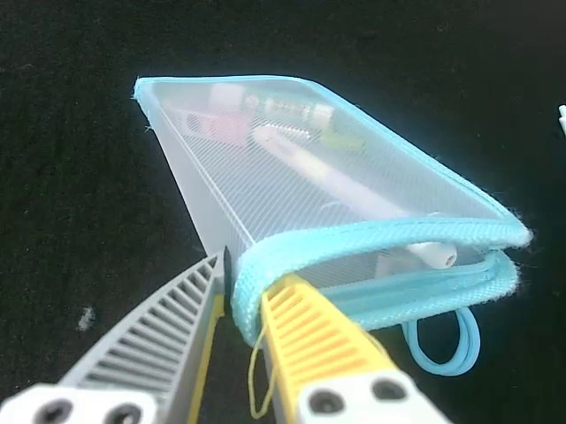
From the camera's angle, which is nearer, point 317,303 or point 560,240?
point 317,303

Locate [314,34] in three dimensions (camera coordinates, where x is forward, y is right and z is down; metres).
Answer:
(0.406, 0.032, -0.176)

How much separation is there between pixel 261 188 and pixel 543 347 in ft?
0.705

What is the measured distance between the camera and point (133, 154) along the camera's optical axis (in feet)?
1.068

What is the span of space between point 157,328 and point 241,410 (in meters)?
0.164

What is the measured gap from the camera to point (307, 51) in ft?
1.292

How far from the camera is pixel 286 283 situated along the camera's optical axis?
0.119 metres

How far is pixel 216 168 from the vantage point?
0.696 ft

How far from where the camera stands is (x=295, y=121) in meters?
0.269

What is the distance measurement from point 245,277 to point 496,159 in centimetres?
29.4

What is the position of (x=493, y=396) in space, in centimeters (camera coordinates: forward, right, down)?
(24.6, 12.9, 11.5)

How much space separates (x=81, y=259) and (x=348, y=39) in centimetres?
31.7

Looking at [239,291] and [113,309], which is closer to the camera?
[239,291]

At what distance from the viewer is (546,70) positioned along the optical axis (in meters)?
0.393

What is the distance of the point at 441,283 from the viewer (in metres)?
0.158

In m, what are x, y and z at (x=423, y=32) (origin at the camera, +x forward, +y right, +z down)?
(0.413, 0.145, -0.181)

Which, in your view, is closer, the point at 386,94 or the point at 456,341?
the point at 456,341

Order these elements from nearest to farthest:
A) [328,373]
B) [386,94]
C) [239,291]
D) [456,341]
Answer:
[328,373]
[239,291]
[456,341]
[386,94]

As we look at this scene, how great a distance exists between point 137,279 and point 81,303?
0.037 m

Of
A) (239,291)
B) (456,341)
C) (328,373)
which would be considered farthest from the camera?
(456,341)

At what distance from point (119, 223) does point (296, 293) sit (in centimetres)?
21.7

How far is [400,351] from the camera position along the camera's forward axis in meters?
0.256

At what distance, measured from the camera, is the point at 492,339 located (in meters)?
0.263
